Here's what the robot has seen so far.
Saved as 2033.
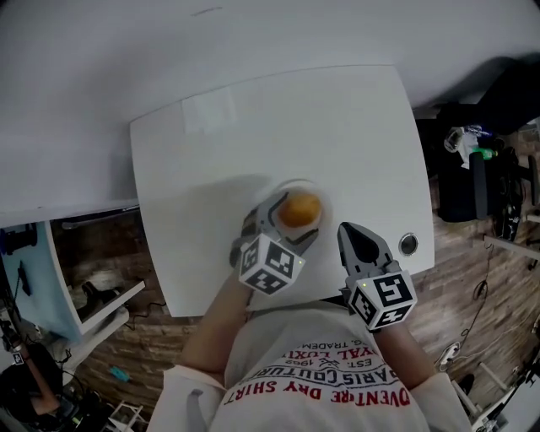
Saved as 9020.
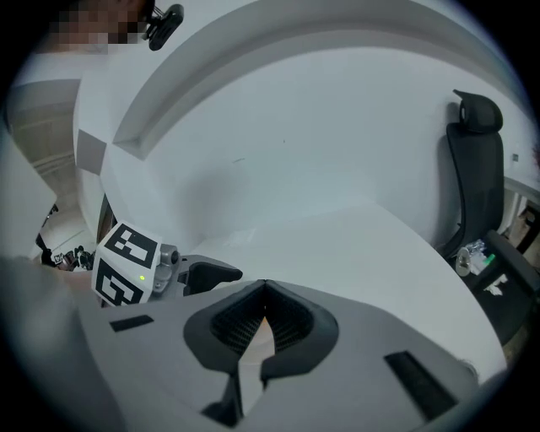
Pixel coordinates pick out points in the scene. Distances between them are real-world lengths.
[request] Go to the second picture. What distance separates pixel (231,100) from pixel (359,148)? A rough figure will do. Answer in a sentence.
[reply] Measured in 3D, the distance from pixel (231,100) to pixel (359,148) is 45 cm.
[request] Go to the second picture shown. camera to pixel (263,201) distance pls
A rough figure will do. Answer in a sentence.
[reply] The camera is separated from pixel (263,201) by 47 cm.
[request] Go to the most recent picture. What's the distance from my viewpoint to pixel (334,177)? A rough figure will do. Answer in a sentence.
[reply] In camera coordinates, pixel (334,177) has a depth of 38 cm.
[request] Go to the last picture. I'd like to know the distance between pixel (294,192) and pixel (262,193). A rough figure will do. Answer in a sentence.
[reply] Between pixel (294,192) and pixel (262,193), the distance is 12 cm.
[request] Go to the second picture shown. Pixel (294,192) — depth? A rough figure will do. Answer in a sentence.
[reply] From the lens, pixel (294,192) is about 43 cm away.
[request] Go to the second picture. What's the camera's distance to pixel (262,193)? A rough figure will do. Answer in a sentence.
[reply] Pixel (262,193) appears at a camera distance of 46 cm.
